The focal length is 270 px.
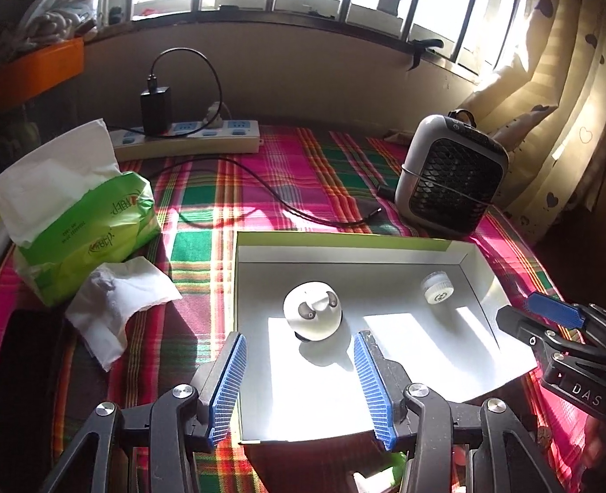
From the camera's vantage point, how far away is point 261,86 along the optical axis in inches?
17.61

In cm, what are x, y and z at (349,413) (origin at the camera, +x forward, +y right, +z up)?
(14.8, 3.0, -10.5)

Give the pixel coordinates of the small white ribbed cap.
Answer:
(436, 289)

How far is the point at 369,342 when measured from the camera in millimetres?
103

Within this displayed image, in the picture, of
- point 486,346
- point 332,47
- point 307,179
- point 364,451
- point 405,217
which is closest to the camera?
point 364,451

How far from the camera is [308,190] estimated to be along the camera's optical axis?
0.320 m

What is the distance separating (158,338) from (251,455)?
0.100 meters

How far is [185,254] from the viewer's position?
0.218 meters

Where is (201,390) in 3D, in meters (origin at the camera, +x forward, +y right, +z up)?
(0.074, -0.033, -0.045)

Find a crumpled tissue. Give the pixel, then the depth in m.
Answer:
[122, 303], 0.148 m

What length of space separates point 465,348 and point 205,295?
221 millimetres

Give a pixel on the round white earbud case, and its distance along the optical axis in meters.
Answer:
(312, 317), 0.177 meters

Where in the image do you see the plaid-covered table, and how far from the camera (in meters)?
(299,179), 0.333 meters

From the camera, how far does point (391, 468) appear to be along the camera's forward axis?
107 millimetres

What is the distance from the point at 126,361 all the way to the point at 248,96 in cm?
47.7

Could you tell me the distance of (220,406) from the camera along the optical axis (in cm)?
7.2

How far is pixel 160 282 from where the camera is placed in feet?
0.570

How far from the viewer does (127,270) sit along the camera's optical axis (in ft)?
0.591

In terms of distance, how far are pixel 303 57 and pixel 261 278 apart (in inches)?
17.15

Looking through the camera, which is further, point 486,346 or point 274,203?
point 274,203

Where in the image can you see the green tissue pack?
[82, 232]

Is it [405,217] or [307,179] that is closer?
[405,217]

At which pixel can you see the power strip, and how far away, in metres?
[193,139], 0.329 metres
